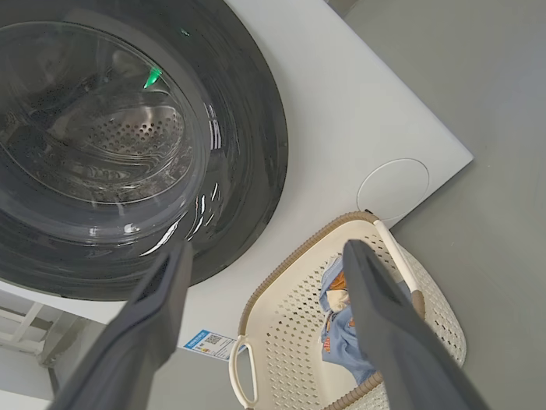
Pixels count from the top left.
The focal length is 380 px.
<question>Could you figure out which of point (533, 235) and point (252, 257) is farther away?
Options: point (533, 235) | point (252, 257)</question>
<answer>point (252, 257)</answer>
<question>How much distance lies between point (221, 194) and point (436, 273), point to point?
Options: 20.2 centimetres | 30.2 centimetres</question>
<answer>30.2 centimetres</answer>
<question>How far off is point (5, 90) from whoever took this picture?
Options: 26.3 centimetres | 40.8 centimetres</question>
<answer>40.8 centimetres</answer>
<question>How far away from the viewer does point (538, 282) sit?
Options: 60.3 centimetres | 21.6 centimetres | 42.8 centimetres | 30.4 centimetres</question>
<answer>42.8 centimetres</answer>
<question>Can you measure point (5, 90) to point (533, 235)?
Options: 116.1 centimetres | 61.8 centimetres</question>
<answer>61.8 centimetres</answer>
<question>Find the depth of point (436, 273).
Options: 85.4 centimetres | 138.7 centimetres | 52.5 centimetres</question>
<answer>52.5 centimetres</answer>
